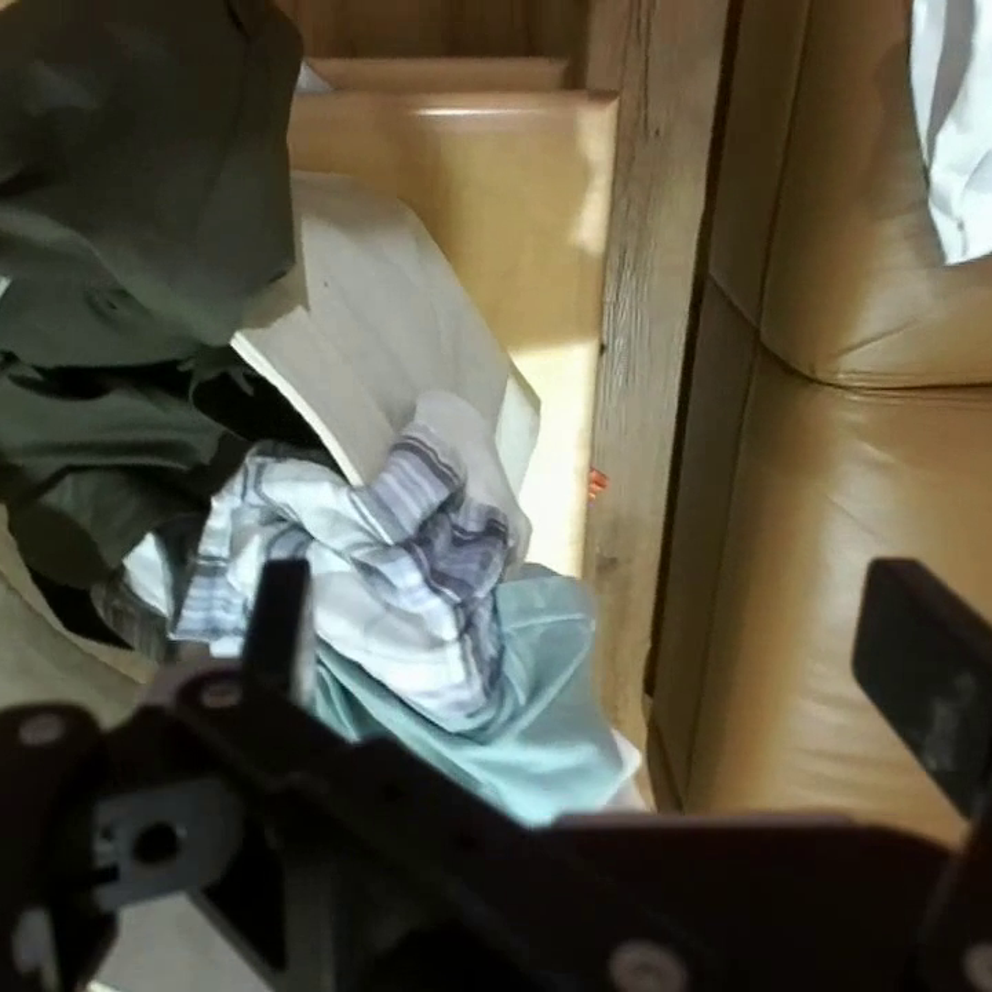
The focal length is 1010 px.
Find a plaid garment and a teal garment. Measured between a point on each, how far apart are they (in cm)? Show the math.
Plaid garment: at (405, 539), depth ≈ 41.8 cm
Teal garment: at (540, 759), depth ≈ 46.1 cm
Offset in the image plane ≈ 12.0 cm
Depth offset = 46.1 − 41.8 = 4.3 cm
Distance = √(offset in the image plane² + depth offset²) = √(12.0² + 4.3²) = 12.7 cm
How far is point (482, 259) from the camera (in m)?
0.742
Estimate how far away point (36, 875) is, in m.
0.088
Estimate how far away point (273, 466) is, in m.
0.485
